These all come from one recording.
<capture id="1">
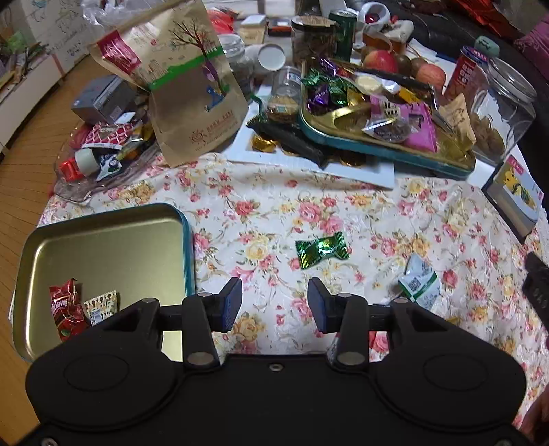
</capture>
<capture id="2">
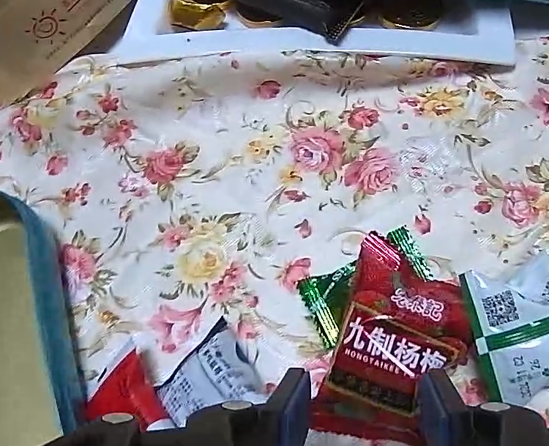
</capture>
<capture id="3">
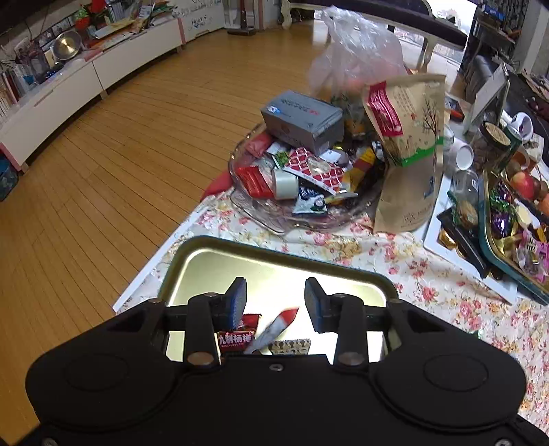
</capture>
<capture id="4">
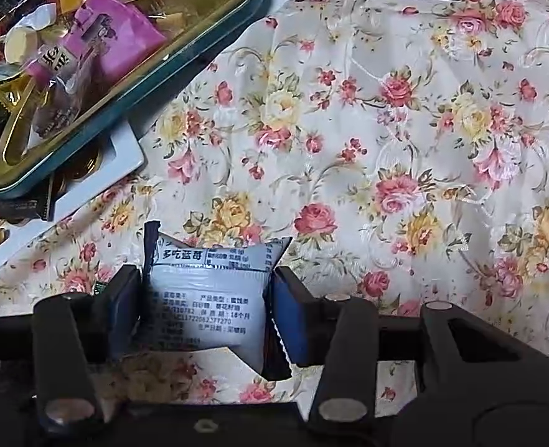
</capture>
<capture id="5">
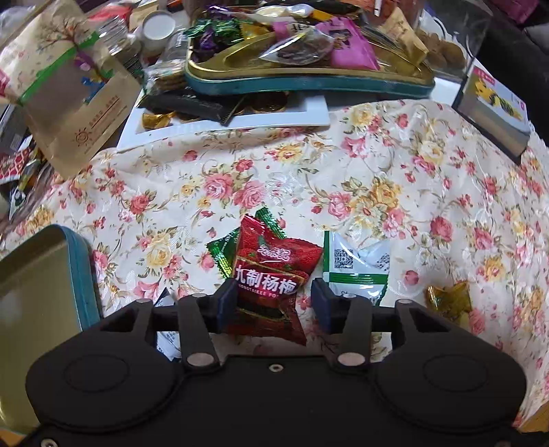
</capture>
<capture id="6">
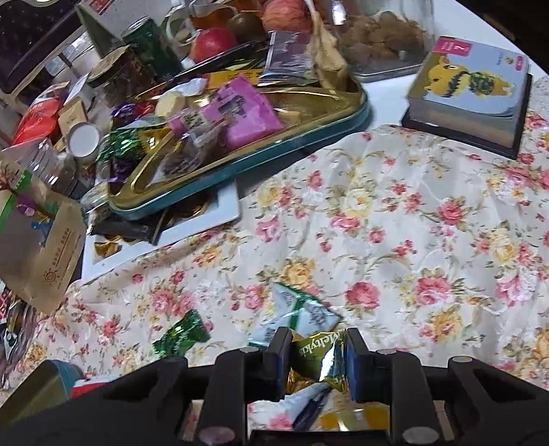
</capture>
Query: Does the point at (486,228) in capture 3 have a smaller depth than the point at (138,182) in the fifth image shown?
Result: no
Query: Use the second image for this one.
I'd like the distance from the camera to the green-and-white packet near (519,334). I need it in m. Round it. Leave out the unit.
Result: 0.19
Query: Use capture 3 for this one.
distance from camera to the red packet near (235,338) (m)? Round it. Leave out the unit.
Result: 0.27
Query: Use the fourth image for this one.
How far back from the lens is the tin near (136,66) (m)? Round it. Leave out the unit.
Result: 0.32
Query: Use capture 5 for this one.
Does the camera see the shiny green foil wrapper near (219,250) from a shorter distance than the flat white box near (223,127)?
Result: yes
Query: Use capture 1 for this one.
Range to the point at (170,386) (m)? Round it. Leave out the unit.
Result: 0.05
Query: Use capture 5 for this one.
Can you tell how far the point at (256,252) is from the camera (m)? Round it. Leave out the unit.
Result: 0.15
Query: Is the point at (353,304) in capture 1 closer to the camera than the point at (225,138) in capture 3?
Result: yes
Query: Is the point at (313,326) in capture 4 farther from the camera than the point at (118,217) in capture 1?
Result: no
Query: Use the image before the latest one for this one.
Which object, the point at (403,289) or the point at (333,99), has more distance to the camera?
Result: point at (333,99)
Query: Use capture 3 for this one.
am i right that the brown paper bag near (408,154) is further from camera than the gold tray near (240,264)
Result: no
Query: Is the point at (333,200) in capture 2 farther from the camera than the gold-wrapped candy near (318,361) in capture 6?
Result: yes
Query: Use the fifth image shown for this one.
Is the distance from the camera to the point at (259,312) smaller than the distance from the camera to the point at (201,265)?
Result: yes
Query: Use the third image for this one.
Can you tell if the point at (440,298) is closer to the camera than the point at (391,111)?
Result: no
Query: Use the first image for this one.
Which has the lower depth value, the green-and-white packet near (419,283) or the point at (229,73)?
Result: green-and-white packet near (419,283)
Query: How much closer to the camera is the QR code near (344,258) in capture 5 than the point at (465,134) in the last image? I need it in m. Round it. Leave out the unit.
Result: 0.15
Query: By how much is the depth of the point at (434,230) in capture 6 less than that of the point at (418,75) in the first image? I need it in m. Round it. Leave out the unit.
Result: 0.14
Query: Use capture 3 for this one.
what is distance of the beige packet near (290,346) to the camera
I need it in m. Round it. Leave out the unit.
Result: 0.29
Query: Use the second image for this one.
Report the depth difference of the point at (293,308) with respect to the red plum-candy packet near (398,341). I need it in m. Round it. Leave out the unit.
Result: 0.04
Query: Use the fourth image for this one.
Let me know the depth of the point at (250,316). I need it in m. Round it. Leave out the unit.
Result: 0.13
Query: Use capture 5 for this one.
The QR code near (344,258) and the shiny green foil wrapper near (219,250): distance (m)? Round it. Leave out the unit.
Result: 0.09
